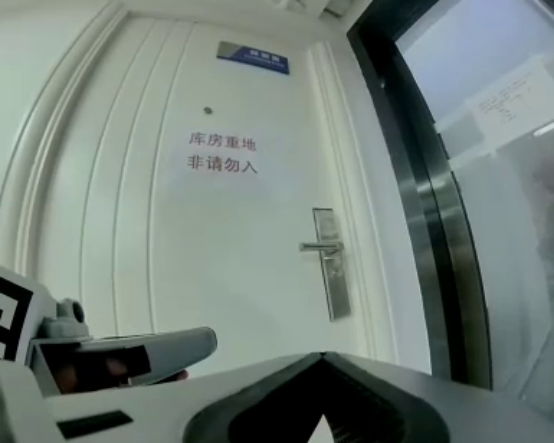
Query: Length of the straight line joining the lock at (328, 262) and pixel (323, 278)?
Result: 48 millimeters.
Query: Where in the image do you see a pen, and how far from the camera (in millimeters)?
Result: Pen not visible.
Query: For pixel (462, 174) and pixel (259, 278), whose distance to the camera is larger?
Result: Pixel (462, 174).
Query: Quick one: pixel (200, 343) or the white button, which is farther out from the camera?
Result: Not in this picture.
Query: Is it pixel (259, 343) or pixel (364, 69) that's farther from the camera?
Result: Pixel (364, 69).
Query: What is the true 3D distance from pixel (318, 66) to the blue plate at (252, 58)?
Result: 280 millimeters.
